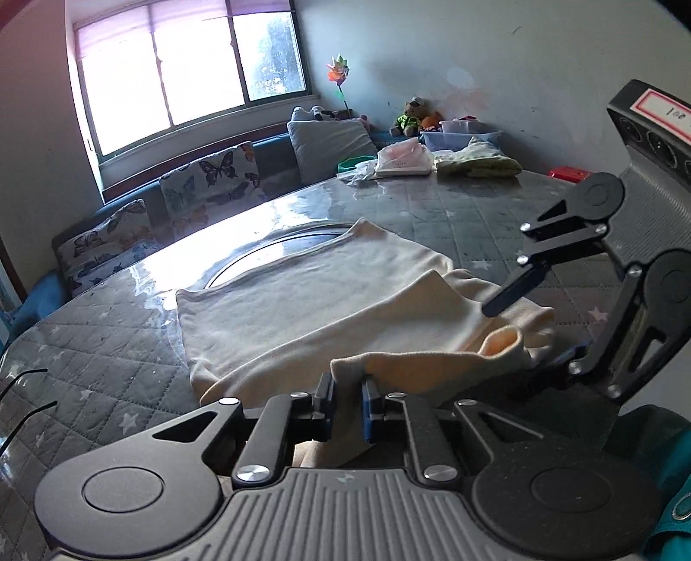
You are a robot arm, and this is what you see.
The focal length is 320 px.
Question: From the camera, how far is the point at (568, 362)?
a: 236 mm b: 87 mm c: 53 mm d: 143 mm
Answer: d

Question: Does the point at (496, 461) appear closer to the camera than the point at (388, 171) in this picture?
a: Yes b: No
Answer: a

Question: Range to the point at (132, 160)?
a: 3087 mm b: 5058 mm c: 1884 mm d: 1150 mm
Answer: c

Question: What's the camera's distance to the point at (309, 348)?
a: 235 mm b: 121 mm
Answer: a

